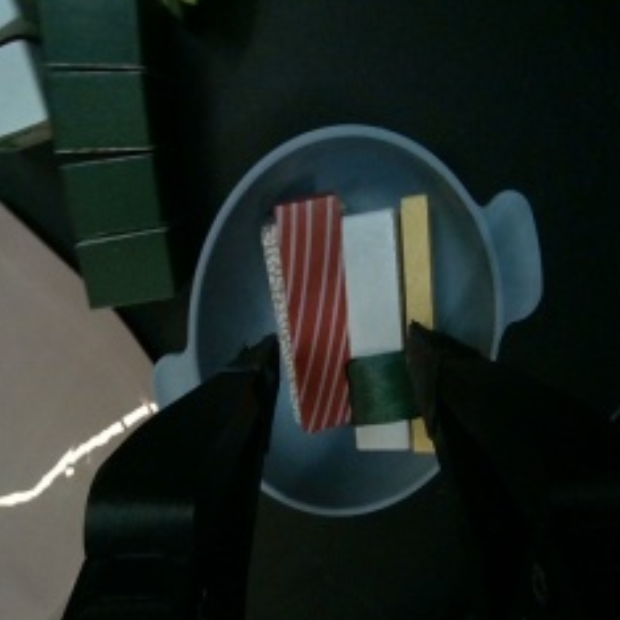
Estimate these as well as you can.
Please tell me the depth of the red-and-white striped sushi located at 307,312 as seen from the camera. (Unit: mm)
The camera is 174 mm from the red-and-white striped sushi located at 307,312.
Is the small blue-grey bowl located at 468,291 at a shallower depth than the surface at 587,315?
Yes.
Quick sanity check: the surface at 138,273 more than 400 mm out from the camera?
No.
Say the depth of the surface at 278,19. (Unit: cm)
It's roughly 18.7 cm from the lens.
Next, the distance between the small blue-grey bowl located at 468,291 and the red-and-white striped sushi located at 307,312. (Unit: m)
Approximately 0.072 m.
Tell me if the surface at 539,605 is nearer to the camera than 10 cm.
Yes.
